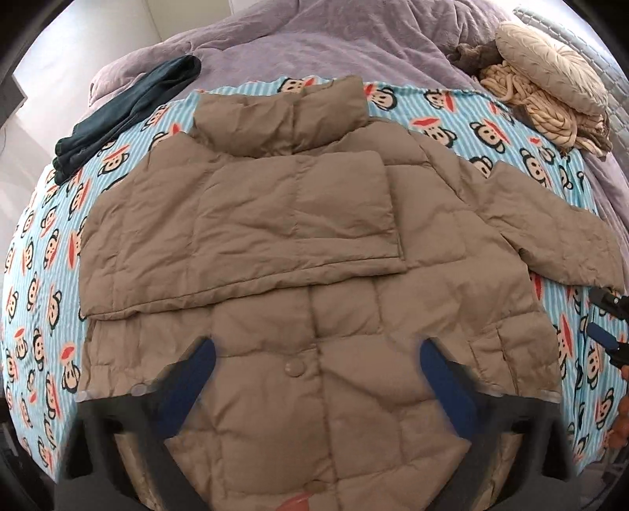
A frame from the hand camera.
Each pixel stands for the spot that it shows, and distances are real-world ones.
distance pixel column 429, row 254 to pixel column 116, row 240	0.324 m
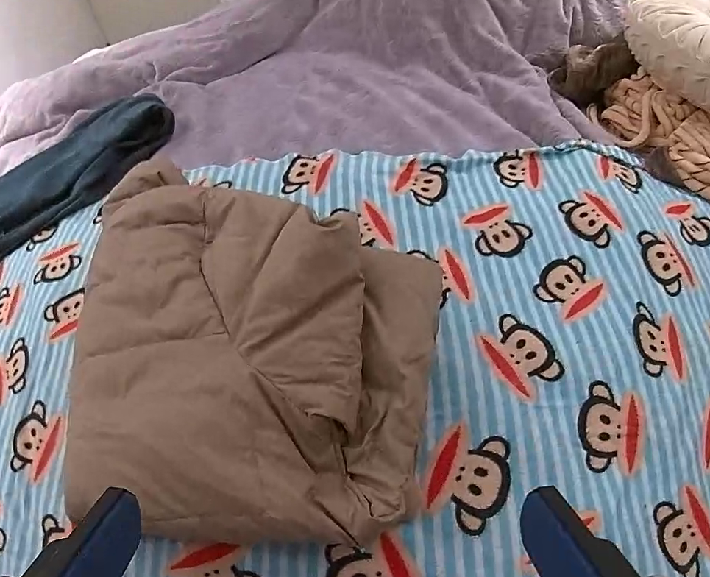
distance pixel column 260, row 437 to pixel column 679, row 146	0.658 m
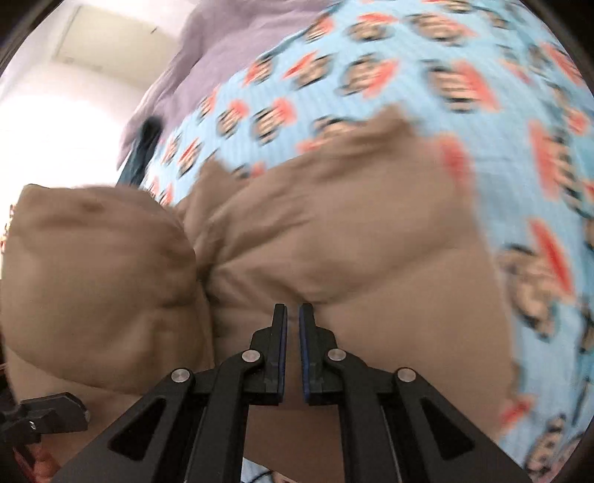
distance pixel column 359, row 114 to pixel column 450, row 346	0.229 m
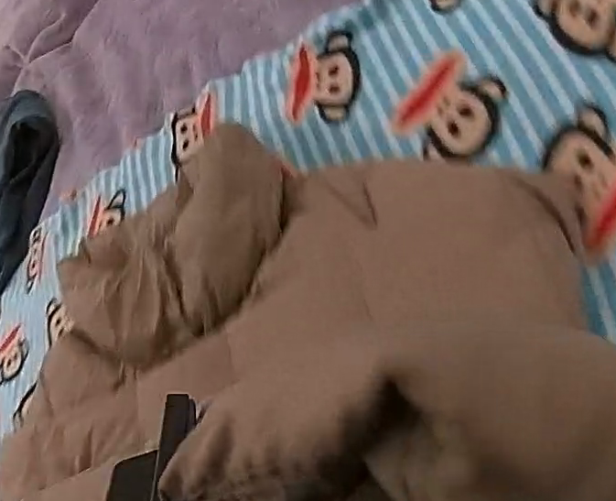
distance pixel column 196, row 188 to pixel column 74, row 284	0.154 m
